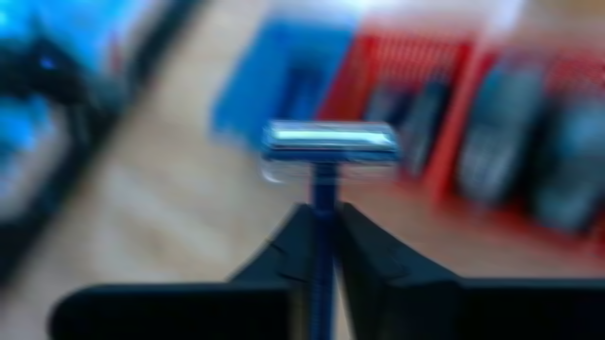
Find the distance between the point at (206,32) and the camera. Depth: 455 mm.
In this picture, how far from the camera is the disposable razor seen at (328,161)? Looks like 89 mm.
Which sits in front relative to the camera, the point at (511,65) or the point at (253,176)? the point at (511,65)
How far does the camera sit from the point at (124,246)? Maybe 358 mm.
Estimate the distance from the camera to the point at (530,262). Around 225 mm.
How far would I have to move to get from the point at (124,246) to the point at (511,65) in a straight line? roughly 425 mm
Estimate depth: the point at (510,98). The point at (510,98) sits about 223 mm away.
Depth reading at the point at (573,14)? Somewhere near 281 mm.
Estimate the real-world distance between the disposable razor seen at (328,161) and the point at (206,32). That's roughly 443 mm.
